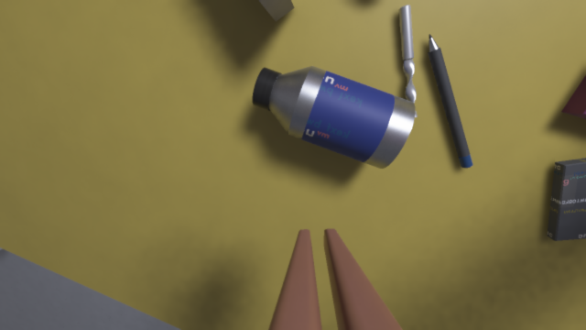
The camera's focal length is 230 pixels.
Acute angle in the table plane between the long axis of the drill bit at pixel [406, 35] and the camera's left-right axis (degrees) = 78
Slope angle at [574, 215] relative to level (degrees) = 0
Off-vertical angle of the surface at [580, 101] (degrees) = 0
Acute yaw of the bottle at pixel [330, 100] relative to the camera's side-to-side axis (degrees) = 19
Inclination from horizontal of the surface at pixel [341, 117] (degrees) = 4
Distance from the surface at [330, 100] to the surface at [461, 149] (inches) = 5
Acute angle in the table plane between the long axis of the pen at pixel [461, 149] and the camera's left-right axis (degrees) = 65
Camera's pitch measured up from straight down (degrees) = 20
